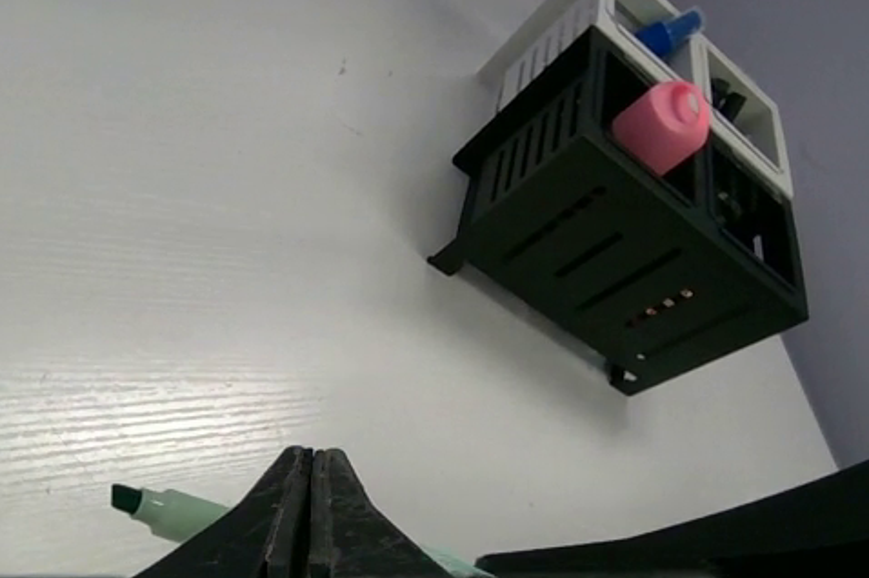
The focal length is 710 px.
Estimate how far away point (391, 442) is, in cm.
38.3
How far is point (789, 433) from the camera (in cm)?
62.2
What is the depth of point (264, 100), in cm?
43.0
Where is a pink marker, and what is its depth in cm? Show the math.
Pixel: (664, 126)
Opposite edges: (642, 95), (690, 155)
Size in the image = √((690 - 642)² + (155 - 95)²) = 77 px
True size ≈ 4.1 cm
Distance from the camera = focal length · true size / size in the image = 710 · 4.1 / 77 = 37.8 cm
